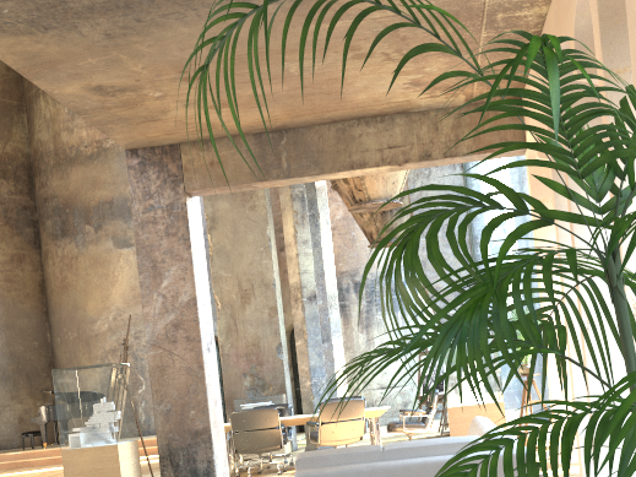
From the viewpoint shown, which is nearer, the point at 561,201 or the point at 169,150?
the point at 561,201

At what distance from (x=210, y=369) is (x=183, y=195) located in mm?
1909

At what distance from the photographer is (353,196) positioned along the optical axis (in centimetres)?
1621

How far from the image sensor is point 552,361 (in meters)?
11.3

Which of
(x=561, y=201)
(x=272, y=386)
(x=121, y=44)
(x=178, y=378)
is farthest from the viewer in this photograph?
(x=272, y=386)

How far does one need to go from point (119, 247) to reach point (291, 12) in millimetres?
24104

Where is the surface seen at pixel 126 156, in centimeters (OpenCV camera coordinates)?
(-207, -86, 1197)

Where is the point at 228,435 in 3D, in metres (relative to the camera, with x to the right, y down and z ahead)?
(-1.21, 2.64, 14.28)

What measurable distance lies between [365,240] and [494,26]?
52.7ft

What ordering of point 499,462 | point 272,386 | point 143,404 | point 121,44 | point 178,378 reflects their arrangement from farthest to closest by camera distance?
point 143,404 → point 272,386 → point 178,378 → point 121,44 → point 499,462

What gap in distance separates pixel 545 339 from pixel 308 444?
15.4 m

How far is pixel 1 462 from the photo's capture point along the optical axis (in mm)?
22876

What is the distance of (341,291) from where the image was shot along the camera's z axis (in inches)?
987

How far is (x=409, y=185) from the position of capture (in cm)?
1811

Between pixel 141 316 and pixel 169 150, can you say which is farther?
pixel 141 316

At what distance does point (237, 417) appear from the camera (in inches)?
534

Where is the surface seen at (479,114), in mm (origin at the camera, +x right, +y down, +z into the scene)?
(1692, -1266, 11598)

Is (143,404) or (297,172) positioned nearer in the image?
(297,172)

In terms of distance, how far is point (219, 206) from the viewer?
62.1ft

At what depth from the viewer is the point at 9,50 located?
846cm

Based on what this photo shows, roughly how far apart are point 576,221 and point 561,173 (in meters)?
7.83

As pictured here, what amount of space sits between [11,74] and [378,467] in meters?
24.1

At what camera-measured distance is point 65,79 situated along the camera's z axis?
9288mm
